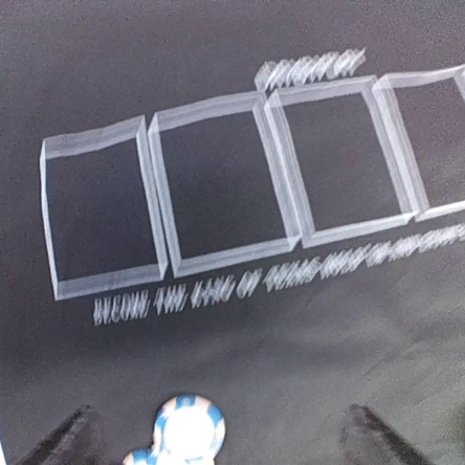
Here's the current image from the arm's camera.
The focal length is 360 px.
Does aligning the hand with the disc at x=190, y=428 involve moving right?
No.
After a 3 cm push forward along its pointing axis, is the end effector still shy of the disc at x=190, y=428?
Yes.
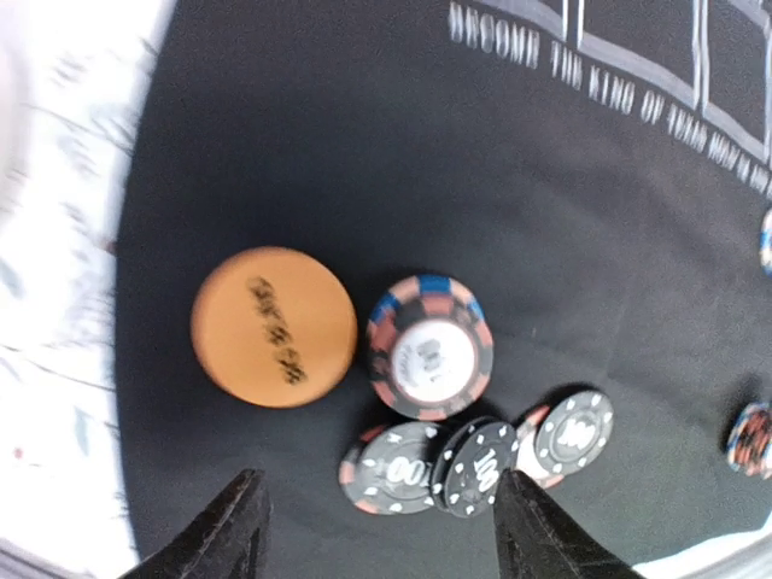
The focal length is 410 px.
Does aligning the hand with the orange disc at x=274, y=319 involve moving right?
No.
